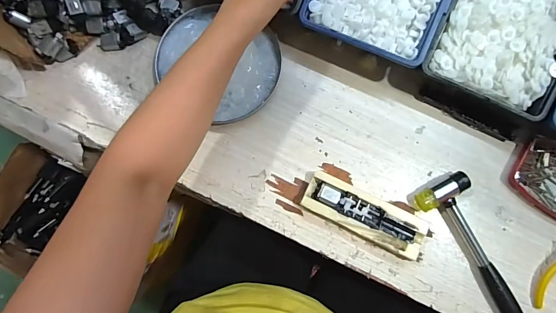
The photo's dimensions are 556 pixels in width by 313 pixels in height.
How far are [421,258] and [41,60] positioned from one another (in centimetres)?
48.7

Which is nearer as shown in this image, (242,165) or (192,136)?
(192,136)

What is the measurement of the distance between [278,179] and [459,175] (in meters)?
0.205

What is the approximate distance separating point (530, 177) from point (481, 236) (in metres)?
0.090

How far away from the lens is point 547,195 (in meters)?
0.401

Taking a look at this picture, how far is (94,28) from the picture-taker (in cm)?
42.2

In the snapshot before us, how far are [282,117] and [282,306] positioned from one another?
22.9cm

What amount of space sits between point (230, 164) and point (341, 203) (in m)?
0.134

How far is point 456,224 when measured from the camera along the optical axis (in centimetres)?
39.6

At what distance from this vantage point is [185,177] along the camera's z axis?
1.365ft

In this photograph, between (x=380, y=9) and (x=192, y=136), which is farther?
(x=380, y=9)

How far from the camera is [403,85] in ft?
1.385

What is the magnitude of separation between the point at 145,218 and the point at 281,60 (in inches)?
9.43

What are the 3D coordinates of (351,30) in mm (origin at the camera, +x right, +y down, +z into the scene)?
(82, -142, 386)

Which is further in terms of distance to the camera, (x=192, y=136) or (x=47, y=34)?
(x=47, y=34)

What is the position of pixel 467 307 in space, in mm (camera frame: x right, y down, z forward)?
(211, 167, 394)

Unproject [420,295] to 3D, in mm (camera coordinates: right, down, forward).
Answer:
(160, 154, 397)

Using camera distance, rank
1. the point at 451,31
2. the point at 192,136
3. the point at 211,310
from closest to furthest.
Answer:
the point at 192,136, the point at 451,31, the point at 211,310

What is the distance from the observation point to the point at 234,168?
415 mm

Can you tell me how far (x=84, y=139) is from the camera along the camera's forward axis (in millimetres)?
418

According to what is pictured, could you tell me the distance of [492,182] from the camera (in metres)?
0.408

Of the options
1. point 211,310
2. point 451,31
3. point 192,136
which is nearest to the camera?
point 192,136

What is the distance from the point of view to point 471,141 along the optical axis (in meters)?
0.410
